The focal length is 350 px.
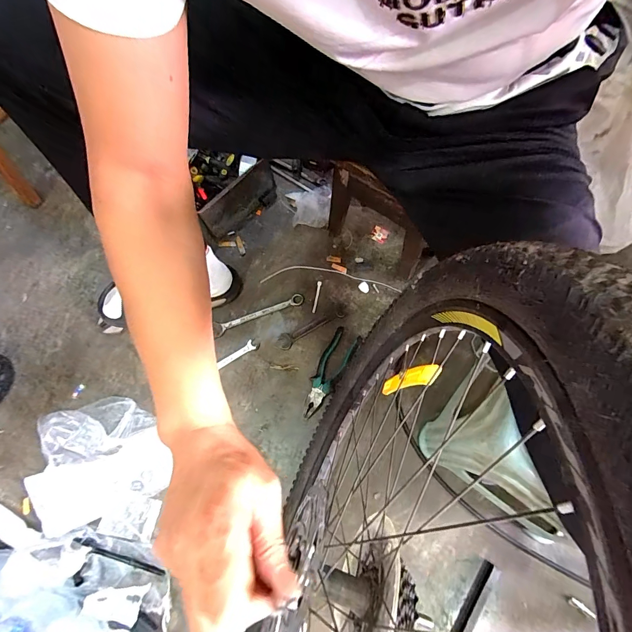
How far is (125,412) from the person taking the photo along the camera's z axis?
69.2 centimetres

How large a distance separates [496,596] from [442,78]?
0.770 meters

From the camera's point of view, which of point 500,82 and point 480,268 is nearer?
point 480,268

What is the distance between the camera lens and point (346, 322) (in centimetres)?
74.6

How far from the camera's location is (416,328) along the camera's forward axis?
409mm

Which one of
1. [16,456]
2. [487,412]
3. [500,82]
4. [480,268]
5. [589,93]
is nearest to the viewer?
[480,268]

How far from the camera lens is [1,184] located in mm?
877

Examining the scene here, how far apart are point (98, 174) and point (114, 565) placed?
66.8 centimetres

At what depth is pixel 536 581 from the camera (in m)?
0.599

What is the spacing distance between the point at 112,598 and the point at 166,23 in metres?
0.786

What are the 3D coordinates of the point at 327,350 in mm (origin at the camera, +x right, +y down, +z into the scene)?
(24, 71, 718)

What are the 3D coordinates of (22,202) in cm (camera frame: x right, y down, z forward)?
(-73.3, -28.3, 87.2)

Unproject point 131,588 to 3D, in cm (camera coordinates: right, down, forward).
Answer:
(-31.0, 45.6, 58.7)

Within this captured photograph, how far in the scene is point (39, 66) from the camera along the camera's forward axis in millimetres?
375

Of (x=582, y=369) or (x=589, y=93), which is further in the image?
(x=589, y=93)

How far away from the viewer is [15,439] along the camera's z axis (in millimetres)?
696

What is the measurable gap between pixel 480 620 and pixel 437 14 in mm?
809

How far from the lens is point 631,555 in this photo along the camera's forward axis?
0.344 ft

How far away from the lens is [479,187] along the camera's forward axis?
0.429 m

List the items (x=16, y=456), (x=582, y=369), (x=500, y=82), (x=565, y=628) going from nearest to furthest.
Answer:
(x=582, y=369) → (x=500, y=82) → (x=565, y=628) → (x=16, y=456)

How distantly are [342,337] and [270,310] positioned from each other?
0.166 meters

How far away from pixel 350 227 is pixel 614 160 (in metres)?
0.561

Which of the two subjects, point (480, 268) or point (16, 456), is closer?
point (480, 268)
